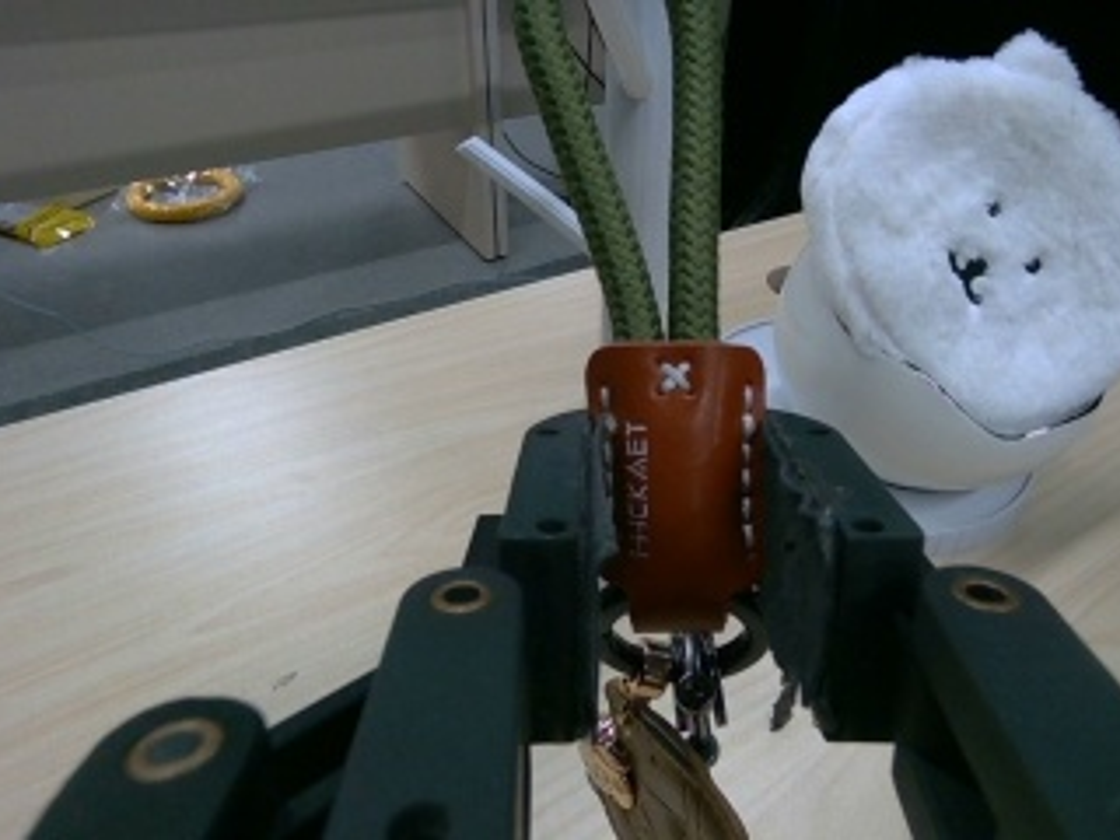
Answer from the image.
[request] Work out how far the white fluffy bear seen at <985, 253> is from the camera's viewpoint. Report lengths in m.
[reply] 0.282 meters.
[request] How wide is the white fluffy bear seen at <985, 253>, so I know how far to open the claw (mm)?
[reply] 129 millimeters.
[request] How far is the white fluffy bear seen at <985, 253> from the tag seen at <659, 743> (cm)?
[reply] 25.2 centimeters.
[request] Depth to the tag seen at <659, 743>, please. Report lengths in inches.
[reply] 3.7 inches.
